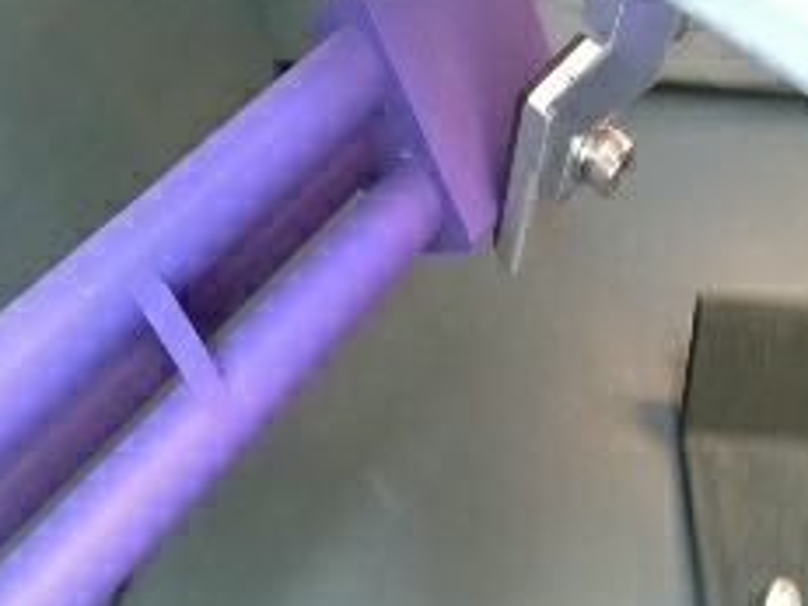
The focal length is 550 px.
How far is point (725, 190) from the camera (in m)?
0.268
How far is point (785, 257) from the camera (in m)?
0.249
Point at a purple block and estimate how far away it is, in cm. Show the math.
Position in the image: (449, 12)
Edges: (388, 114), (540, 28)
Span in the image = sqrt((540 - 388)**2 + (114 - 28)**2) = 175 px
Physical span ~ 4.7 cm
Distance = focal length * physical span / span in the image = 550 * 4.7 / 175 = 14.8 cm
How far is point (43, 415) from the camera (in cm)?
10.2
